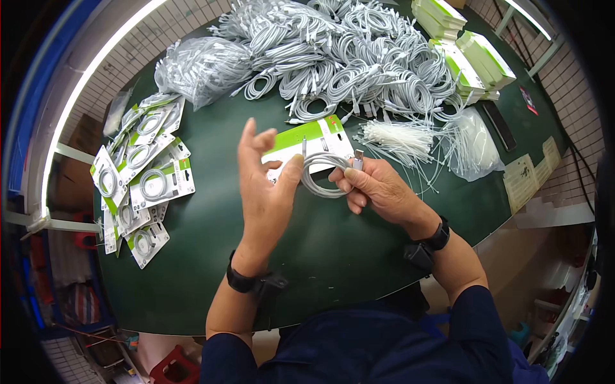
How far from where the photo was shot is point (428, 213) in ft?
0.840

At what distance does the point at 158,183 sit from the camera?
1.246ft

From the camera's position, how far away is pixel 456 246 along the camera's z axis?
262mm

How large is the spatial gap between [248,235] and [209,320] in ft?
0.670

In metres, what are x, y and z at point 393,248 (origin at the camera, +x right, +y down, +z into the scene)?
(0.181, 0.098, 0.380)

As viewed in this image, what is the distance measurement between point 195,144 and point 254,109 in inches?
7.33

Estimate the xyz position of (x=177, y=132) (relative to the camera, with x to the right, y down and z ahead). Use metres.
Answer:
(-0.376, -0.200, 0.463)

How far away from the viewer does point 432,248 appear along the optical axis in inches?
10.90

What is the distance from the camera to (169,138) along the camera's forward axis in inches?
15.91

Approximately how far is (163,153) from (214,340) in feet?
1.572

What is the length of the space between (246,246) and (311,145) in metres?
0.237

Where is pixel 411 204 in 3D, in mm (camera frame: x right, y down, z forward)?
(148, 4, 255)

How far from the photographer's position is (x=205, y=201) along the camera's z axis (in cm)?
43.4

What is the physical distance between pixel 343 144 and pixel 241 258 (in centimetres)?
28.4

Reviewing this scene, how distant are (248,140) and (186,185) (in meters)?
0.286

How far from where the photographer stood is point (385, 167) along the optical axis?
26.2cm

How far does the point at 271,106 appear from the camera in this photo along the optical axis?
43.4 centimetres

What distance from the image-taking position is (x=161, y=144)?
1.291 ft
